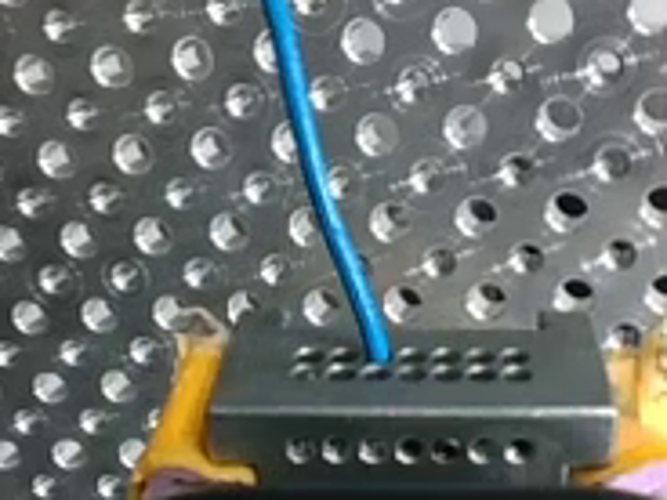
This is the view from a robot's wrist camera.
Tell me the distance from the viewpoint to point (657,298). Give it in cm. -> 23.3 centimetres
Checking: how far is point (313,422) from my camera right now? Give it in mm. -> 118 millimetres
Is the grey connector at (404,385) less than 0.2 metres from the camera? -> Yep
